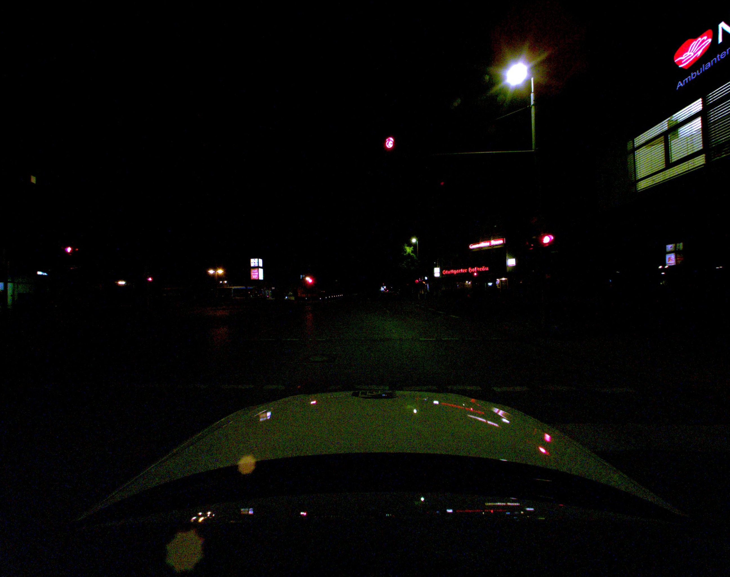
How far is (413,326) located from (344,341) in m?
3.86

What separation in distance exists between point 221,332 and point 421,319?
354 inches

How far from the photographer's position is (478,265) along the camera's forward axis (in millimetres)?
35921

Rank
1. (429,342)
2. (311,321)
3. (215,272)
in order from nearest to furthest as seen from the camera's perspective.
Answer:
(429,342), (311,321), (215,272)

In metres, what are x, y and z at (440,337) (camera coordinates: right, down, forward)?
(2.17, 1.55, 8.45)

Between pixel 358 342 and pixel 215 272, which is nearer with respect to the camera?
pixel 358 342

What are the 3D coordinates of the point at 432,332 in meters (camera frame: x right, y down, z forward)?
(2.18, 1.58, 9.52)

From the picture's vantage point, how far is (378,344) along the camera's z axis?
752 cm

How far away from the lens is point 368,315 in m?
16.1

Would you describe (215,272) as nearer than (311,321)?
No

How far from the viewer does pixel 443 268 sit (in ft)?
132

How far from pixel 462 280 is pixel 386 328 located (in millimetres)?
35768

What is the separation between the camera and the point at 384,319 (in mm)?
13634

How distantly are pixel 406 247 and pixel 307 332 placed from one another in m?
29.8

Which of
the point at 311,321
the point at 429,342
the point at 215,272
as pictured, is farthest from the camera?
the point at 215,272

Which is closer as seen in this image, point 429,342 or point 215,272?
point 429,342

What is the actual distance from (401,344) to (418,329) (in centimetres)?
304

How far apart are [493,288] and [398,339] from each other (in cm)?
3253

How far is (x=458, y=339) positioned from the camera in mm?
8161

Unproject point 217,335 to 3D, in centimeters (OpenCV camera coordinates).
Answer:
(-544, 172, 971)

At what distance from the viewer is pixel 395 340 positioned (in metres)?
8.01

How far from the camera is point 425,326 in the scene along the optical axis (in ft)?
36.7

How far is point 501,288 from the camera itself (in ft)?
122
